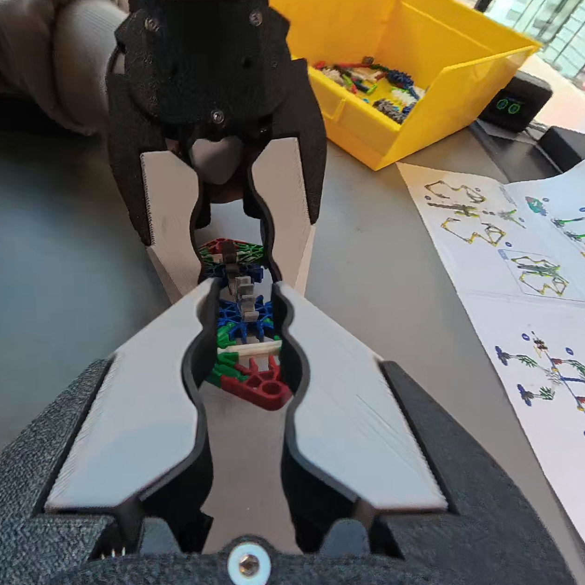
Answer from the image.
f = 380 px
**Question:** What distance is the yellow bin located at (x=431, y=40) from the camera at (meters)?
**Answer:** 0.580 meters

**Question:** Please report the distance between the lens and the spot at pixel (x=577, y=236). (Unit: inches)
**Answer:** 17.0 inches

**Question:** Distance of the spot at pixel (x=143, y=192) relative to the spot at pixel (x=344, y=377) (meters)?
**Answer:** 0.127 meters

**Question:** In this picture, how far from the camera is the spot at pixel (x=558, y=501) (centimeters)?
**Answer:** 22.5 centimeters

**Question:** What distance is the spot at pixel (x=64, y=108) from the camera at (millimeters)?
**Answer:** 252 millimeters

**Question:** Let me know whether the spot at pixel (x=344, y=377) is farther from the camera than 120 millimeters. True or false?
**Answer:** False

